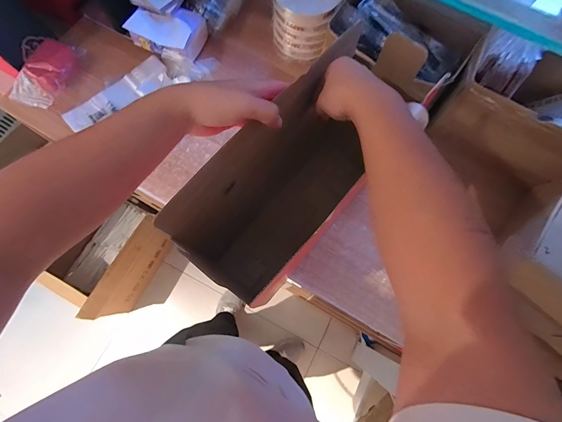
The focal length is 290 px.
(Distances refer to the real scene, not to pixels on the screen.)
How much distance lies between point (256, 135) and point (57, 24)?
768 millimetres

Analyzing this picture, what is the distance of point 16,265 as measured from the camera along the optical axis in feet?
0.76

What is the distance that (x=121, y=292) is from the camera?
3.610 feet

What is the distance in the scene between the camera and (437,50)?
0.58 m

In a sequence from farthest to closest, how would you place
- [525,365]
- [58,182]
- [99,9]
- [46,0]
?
[99,9] → [46,0] → [58,182] → [525,365]

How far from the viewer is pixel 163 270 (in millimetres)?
1325

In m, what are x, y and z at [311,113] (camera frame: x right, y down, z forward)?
(0.044, -0.140, 0.412)

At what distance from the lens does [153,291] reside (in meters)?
1.31

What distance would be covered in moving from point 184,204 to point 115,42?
61.2 cm

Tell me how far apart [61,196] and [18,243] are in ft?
0.16

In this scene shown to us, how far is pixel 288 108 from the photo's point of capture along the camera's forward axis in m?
0.35

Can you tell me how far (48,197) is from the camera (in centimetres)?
23.3

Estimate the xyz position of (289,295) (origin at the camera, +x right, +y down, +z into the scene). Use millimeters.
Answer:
(39, 384, 1314)

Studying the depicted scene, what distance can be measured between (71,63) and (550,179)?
98.1cm

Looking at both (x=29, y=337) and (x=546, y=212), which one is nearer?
(x=546, y=212)

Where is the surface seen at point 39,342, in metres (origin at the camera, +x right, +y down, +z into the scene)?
(-0.720, 0.390, 0.856)

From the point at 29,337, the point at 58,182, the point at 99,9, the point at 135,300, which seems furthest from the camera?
the point at 135,300

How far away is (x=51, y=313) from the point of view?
875mm

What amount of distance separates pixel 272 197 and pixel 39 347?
0.87 meters

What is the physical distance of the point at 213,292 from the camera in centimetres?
127.4

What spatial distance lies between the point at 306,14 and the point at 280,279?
20.82 inches

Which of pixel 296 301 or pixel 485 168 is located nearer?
pixel 485 168

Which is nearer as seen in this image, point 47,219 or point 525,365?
point 525,365
